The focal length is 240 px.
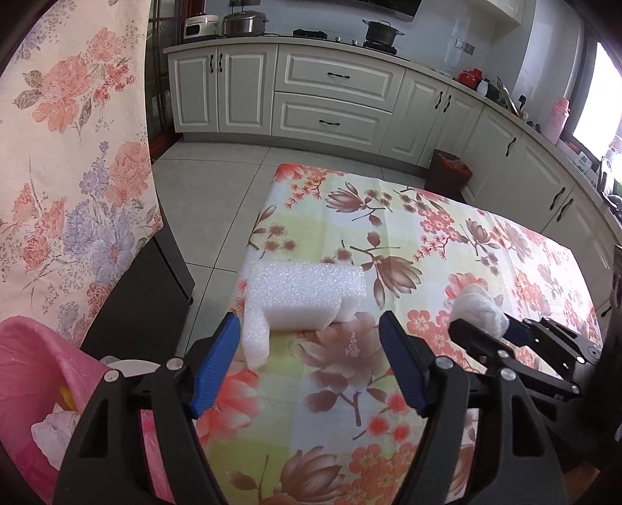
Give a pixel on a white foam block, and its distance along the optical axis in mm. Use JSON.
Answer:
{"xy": [303, 301], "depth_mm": 154}

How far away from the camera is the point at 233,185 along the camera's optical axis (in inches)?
48.59

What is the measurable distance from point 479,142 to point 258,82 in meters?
1.428

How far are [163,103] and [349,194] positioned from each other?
74.14 inches

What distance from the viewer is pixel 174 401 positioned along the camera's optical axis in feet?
0.176

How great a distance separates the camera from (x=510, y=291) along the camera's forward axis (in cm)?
24.3

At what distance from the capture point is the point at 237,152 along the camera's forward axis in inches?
57.26

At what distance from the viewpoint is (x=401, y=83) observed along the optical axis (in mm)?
1058

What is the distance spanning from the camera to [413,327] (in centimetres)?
20.2

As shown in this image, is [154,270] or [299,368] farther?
[154,270]

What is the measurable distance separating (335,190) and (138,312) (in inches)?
20.51

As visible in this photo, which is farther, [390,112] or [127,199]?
[390,112]

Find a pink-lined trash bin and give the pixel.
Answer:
(35, 361)

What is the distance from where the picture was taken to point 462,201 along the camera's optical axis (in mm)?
1325

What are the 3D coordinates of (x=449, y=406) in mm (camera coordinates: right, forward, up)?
(41, 51, -44)

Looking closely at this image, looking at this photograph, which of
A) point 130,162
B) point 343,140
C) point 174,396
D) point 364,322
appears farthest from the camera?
point 343,140

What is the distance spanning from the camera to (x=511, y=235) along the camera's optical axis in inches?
12.78

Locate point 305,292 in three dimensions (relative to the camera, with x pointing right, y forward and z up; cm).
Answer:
(-0.2, 15.6, -2.4)

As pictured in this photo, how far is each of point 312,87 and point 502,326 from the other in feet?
4.841
